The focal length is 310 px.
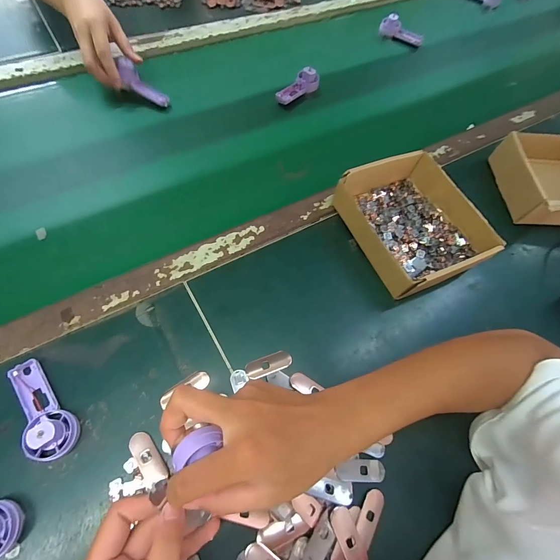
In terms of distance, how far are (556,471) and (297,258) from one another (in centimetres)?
29.4

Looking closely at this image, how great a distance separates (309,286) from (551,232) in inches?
14.37

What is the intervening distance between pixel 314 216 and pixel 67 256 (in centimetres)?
32.7

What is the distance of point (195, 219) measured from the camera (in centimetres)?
44.9

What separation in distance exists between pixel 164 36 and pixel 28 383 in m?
0.620

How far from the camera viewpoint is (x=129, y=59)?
0.484 m

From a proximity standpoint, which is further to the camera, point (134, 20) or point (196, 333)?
point (134, 20)

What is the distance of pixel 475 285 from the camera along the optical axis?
0.420 meters

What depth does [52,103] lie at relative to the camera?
0.496m

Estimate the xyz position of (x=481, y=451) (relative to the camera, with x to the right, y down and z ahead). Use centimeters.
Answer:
(19.6, 16.7, 30.8)

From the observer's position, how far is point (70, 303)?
1.098 feet

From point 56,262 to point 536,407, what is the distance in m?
0.525

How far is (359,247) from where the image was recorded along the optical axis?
41.1cm

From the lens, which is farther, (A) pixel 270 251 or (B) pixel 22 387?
(A) pixel 270 251

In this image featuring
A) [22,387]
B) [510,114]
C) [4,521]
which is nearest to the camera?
[4,521]

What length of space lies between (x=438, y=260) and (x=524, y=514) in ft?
0.860

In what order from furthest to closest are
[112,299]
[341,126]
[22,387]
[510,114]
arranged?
[510,114] → [341,126] → [112,299] → [22,387]

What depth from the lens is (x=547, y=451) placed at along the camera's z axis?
231 millimetres

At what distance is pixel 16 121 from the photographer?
0.484 metres

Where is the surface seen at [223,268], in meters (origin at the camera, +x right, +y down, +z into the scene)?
(-0.068, -0.013, 0.376)

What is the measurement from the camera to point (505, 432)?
27.5 cm

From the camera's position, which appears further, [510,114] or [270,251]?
[510,114]

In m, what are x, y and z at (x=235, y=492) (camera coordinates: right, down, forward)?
(-0.030, 0.144, 0.207)
